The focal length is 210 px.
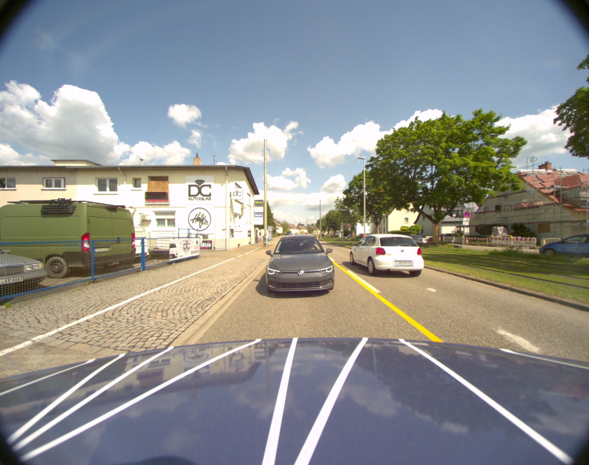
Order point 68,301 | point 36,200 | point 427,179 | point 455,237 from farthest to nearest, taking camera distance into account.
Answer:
point 455,237, point 427,179, point 36,200, point 68,301

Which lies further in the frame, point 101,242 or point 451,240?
point 451,240

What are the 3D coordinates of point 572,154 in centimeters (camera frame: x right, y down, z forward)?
(1427, -416, 1066)

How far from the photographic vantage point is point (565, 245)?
11834 mm

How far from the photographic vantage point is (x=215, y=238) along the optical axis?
17.9 m

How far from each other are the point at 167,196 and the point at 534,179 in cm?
4257

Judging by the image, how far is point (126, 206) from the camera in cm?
1789

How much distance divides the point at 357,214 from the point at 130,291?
50.0 meters

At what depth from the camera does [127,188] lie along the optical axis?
58.6 ft

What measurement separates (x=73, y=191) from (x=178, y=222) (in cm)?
946

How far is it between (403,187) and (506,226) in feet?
56.5

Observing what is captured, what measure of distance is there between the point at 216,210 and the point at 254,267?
9.69 meters

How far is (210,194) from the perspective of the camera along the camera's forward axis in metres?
17.7

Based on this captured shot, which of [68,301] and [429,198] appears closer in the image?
[68,301]

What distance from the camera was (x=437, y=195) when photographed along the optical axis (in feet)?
64.3

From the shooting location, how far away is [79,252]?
661cm

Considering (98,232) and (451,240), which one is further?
(451,240)

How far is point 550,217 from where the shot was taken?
23655 mm

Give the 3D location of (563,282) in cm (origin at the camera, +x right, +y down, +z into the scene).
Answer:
(908, 160, 700)

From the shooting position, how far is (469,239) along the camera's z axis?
27.4 meters

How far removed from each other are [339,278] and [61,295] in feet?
25.9

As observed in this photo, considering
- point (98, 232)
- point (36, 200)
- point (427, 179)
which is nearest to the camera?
point (98, 232)

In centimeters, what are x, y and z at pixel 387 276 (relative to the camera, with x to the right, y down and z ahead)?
(257, 117, 578)
